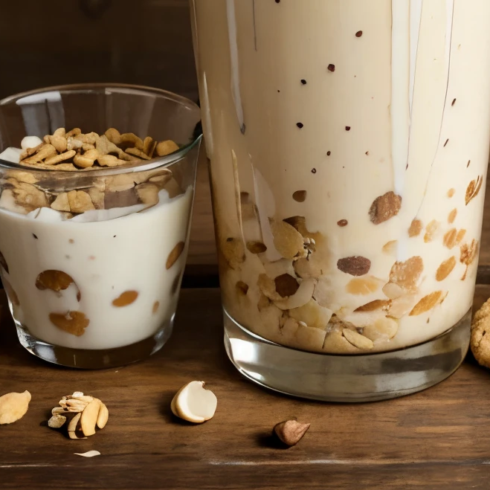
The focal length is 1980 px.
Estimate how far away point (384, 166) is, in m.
0.45
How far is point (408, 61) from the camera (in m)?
0.44
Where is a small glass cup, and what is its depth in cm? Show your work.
Position in the image: (88, 222)
Opposite edges: (79, 85), (100, 366)
Size in pixels = √((100 - 79)² + (366 - 85)²) = 282 px
Physical size ≈ 6.7 cm
Depth = focal length · physical size / size in pixels = 1980 · 6.7 / 282 = 47.0 cm
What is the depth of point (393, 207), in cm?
45.5
